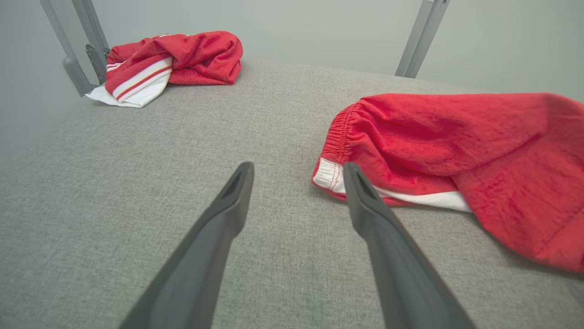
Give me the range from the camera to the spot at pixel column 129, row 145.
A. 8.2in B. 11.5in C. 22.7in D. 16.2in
A. 8.2in
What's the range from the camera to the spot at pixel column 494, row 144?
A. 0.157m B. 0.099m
A. 0.157m
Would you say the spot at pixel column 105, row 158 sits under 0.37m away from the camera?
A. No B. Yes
B. Yes
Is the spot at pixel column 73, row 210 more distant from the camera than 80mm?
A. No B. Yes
B. Yes
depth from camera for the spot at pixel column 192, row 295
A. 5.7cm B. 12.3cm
A. 5.7cm
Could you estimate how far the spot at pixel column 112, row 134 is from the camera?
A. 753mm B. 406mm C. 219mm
C. 219mm
